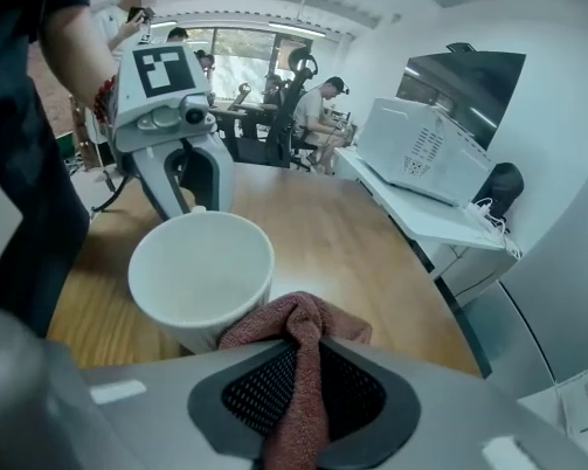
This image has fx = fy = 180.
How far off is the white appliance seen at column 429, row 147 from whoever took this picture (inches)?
I'd say 16.2 in.
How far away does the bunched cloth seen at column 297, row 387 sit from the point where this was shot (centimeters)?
The camera is 8.8 cm from the bunched cloth seen at column 297, row 387.
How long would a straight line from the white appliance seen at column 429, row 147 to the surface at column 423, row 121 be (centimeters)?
About 8.4 cm apart.
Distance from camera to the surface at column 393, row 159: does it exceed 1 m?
No
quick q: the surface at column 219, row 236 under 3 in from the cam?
No
